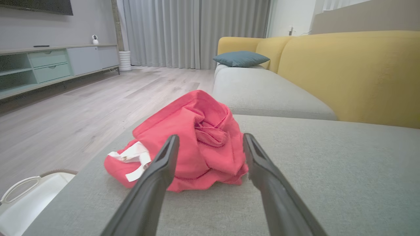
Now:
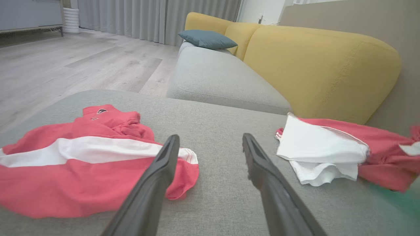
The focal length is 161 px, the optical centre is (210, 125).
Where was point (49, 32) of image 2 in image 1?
[109, 72]
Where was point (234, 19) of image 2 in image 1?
[263, 36]
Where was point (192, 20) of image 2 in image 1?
[224, 44]
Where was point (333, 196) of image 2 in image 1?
[378, 187]
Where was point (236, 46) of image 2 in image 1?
[268, 60]
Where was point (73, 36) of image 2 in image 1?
[127, 73]
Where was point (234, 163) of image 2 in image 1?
[278, 160]
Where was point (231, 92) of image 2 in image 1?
[268, 104]
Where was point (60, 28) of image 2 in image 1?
[117, 68]
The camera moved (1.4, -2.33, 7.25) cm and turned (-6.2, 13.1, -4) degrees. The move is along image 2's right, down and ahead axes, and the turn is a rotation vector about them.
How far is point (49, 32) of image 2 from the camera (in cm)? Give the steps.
Same point in image 1: (109, 72)
Lens distortion: too large to triangulate
Depth ≈ 221.1 cm
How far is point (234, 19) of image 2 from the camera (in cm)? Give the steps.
Same point in image 1: (263, 36)
Lens distortion: small
Without the rotation = (263, 36) rotated by (6.2, -13.1, 4) degrees = (233, 20)
Parallax in x = 233 - 234 = -1 px, too small to triangulate
Depth ≈ 323.3 cm
